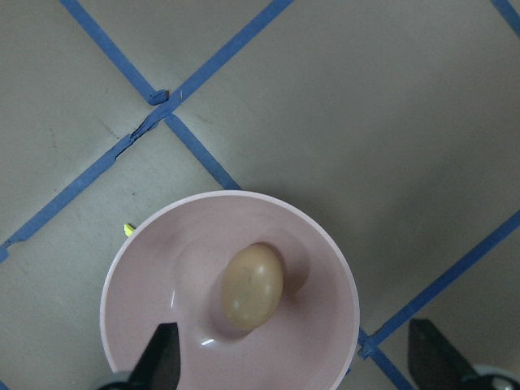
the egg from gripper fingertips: 9 centimeters
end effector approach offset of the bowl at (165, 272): 11 centimeters
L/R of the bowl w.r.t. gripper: left
